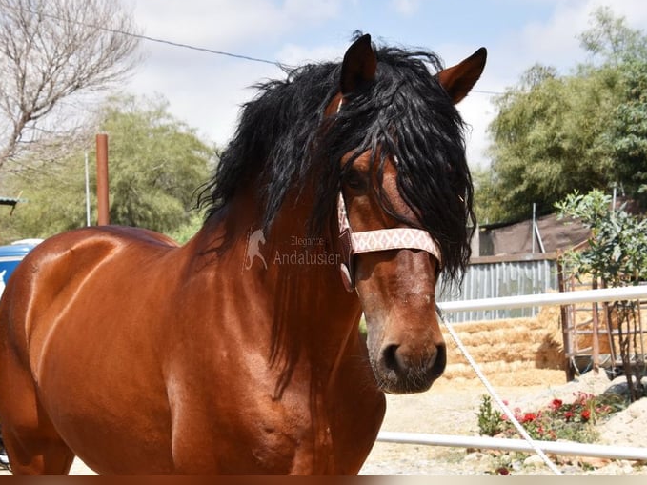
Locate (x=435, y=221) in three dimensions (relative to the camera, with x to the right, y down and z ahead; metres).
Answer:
(0.25, -0.05, 1.57)

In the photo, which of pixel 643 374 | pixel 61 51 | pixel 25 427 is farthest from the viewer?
pixel 61 51

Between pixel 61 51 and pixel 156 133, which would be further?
pixel 156 133

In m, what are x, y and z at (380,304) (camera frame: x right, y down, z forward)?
(0.12, 0.13, 1.54)

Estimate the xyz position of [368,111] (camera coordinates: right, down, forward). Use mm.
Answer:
(105, -306, 1669)

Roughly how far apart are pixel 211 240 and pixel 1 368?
143 centimetres

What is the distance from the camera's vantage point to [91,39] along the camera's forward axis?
15.9 m

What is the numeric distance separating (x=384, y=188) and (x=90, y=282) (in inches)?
59.9

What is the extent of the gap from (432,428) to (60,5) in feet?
41.9

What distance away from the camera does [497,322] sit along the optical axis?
11.9 m

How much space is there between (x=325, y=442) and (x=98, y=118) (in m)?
18.1

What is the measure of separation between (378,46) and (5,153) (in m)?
15.3

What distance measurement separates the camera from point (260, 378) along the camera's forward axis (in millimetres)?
1732

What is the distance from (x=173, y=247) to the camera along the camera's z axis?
255 centimetres

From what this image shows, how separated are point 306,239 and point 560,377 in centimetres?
901

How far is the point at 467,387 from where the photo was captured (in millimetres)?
9860

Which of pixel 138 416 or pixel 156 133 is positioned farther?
pixel 156 133

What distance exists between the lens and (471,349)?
38.8ft

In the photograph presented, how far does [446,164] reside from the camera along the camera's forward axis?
161 cm

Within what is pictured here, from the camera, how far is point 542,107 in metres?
21.9

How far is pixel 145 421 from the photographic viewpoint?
201cm

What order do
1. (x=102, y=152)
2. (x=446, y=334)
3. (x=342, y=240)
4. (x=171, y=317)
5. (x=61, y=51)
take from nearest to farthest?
(x=342, y=240)
(x=171, y=317)
(x=102, y=152)
(x=446, y=334)
(x=61, y=51)

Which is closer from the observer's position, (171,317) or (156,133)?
(171,317)
